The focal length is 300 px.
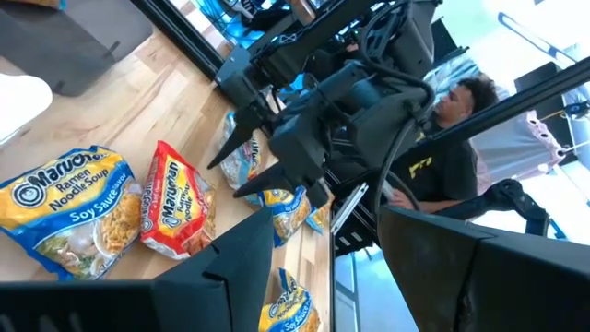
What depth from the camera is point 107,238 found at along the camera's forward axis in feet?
0.935

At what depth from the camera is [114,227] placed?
0.295 meters

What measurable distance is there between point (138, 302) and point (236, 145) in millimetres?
323

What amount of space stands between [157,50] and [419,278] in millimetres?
571

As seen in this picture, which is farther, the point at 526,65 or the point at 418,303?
the point at 526,65

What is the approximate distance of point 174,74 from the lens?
529 mm

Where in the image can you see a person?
[449,173]

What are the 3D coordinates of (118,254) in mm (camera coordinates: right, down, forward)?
(-177, 83, 292)

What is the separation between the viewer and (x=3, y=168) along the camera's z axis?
0.271 meters

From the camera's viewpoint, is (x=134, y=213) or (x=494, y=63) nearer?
(x=134, y=213)

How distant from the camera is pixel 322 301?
589mm

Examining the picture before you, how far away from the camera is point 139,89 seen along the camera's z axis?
447 mm

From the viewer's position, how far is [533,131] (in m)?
2.231

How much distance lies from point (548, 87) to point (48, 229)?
2.680 ft

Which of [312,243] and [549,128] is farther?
[549,128]

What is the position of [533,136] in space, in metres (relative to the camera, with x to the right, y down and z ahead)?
(1.780, -0.245, 2.232)

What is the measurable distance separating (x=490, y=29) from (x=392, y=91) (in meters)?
3.697

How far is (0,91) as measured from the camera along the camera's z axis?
0.237 m
